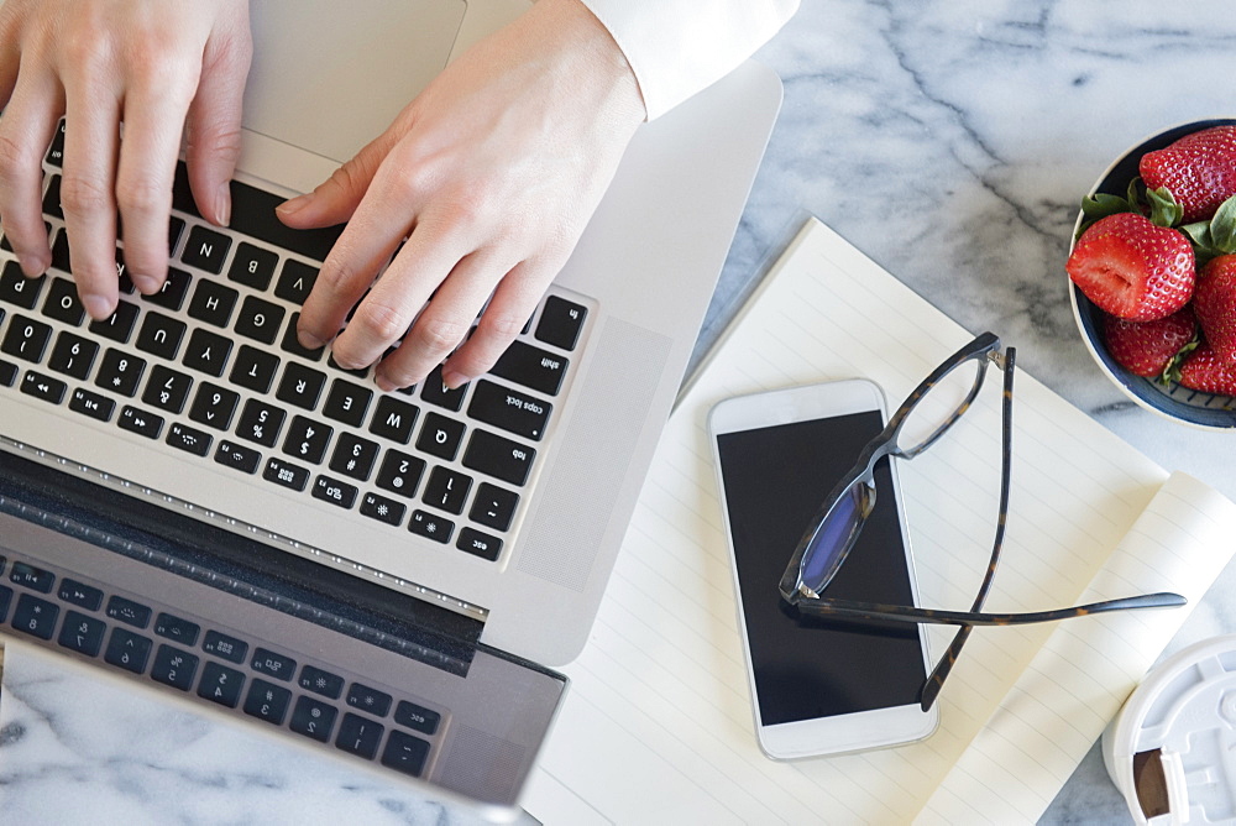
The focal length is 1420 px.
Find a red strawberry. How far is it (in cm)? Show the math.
Pixel: (1132, 267)
Endpoints: (1073, 250), (1192, 285)
Size in the image = √((1192 - 1073)² + (285 - 250)²) = 124 px
Real size ≈ 4.4 cm
Distance = focal length × real size / size in the image = 1420 × 4.4 / 124 = 50.4 cm
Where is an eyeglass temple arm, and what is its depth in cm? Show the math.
Pixel: (980, 617)
Endpoints: (799, 610), (1184, 602)
Size in the image = √((1184 - 799)² + (610 - 602)²) = 385 px
Real size ≈ 14.2 cm
Distance = focal length × real size / size in the image = 1420 × 14.2 / 385 = 52.4 cm
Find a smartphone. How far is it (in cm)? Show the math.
Pixel: (764, 539)
Endpoints: (783, 391), (849, 751)
Size in the image = √((849 - 783)² + (751 - 391)²) = 366 px
Real size ≈ 14.2 cm
Distance = focal length × real size / size in the image = 1420 × 14.2 / 366 = 55.1 cm
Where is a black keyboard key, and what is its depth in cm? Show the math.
Pixel: (509, 409)
Endpoints: (472, 397), (545, 422)
Size in the image = √((545 - 472)² + (422 - 397)²) = 77 px
Real size ≈ 2.6 cm
Distance = focal length × real size / size in the image = 1420 × 2.6 / 77 = 47.9 cm
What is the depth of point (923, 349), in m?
0.558
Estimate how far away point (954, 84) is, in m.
0.564
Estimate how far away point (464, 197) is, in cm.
46.6
